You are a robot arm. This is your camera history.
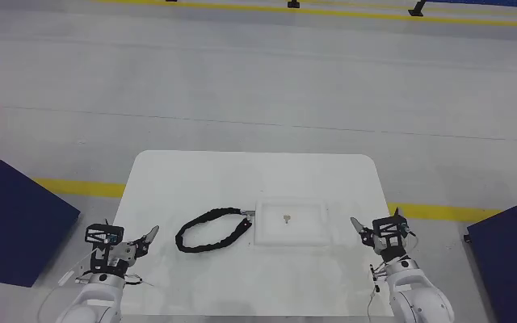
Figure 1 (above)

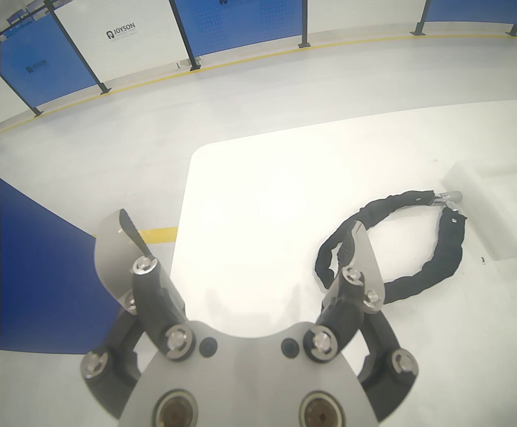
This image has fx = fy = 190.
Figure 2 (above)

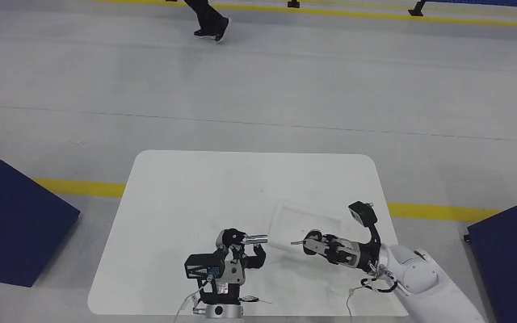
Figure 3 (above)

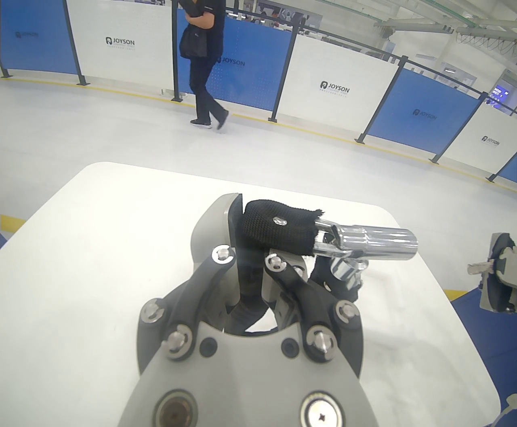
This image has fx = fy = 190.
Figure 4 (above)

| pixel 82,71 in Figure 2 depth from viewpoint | 2.61 meters |
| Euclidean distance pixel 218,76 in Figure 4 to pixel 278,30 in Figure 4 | 0.97 meters |
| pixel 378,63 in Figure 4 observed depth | 2.43 meters |
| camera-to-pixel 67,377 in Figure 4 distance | 0.23 meters |
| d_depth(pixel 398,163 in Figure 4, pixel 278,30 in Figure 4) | 0.55 meters |
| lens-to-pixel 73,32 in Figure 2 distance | 2.19 meters |
